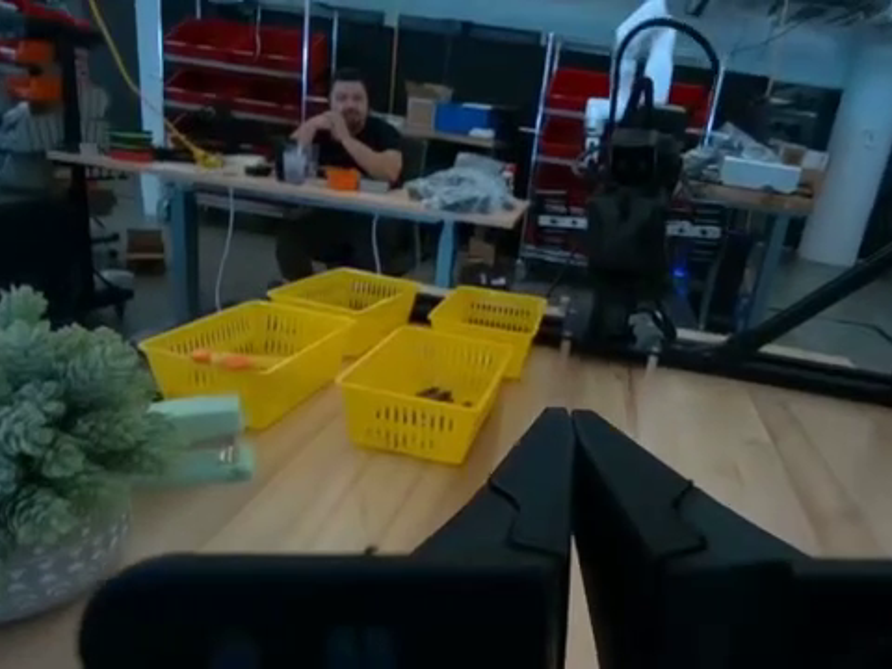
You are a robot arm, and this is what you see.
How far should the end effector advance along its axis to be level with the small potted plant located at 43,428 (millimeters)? Roughly 120 millimeters.
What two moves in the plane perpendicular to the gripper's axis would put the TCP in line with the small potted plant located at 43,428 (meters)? It's 0.208 meters left and 0.062 meters down in the gripper's frame.
